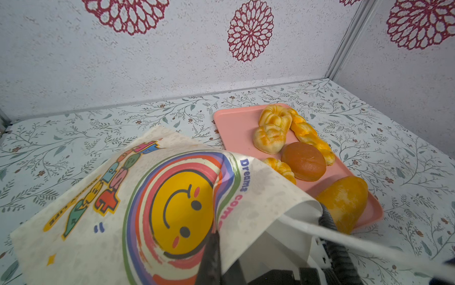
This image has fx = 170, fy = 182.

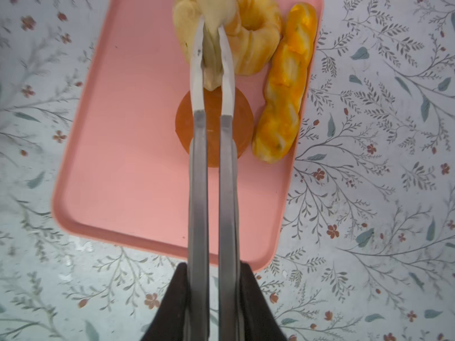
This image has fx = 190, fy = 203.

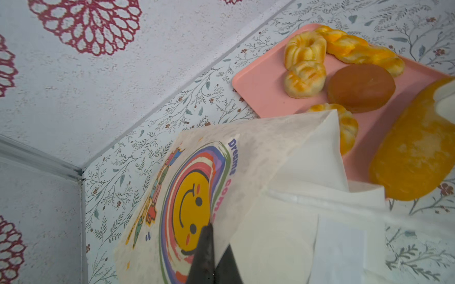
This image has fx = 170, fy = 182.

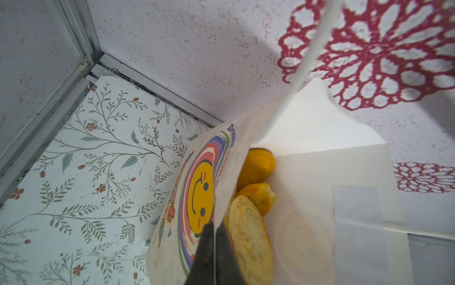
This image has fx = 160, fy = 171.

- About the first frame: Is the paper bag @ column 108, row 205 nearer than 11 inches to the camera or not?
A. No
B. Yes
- B
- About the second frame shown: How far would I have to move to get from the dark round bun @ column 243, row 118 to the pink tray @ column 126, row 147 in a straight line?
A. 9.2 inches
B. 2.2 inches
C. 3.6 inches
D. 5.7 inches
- D
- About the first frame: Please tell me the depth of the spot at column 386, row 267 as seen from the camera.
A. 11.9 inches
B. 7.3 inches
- A
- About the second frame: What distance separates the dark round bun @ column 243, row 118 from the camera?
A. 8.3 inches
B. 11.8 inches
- A
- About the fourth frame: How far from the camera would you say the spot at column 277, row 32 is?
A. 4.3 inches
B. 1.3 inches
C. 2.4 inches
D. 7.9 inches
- D
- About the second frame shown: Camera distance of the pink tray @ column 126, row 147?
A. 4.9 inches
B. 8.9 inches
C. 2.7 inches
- B
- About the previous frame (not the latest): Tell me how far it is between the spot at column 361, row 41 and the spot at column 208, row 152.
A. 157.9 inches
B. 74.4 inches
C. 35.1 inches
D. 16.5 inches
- D
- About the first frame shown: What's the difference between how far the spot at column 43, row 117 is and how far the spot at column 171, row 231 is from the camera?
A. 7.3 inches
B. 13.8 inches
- B
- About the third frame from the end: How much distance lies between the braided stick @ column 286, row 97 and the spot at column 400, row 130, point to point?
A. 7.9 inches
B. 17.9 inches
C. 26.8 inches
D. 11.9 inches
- A
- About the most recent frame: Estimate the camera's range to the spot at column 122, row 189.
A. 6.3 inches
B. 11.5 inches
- B
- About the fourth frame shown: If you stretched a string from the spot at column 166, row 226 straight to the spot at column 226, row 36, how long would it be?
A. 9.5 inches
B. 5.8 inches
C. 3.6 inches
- A
